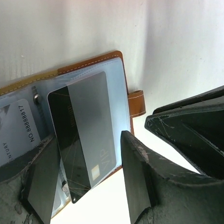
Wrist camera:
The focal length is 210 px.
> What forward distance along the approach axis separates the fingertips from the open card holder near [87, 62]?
4.6 centimeters
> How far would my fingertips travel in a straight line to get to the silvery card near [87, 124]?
1.0 centimeters
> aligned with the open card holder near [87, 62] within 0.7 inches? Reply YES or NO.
NO
